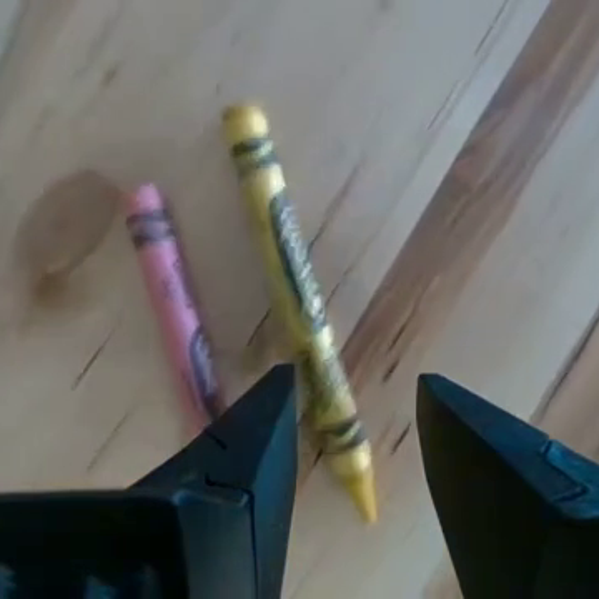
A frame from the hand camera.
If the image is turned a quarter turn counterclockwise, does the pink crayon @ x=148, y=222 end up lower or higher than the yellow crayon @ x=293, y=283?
Lower
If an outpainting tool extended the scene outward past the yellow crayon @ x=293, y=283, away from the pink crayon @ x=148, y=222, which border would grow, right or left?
Right
